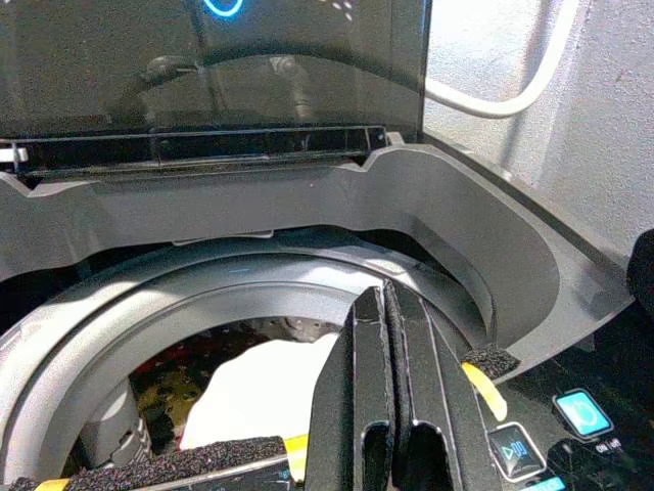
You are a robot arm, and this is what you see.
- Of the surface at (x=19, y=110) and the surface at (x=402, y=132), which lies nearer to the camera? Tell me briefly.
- Looks like the surface at (x=19, y=110).
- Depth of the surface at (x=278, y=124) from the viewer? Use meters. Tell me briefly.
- Close to 0.41 m.
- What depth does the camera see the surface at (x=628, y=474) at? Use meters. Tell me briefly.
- About 0.12 m from the camera.
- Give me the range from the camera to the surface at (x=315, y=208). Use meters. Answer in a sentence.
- The camera is 0.42 m from the surface at (x=315, y=208).
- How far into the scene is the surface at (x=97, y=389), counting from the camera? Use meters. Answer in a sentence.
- That's 0.40 m.
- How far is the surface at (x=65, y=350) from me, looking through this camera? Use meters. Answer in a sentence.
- I'd say 0.36 m.
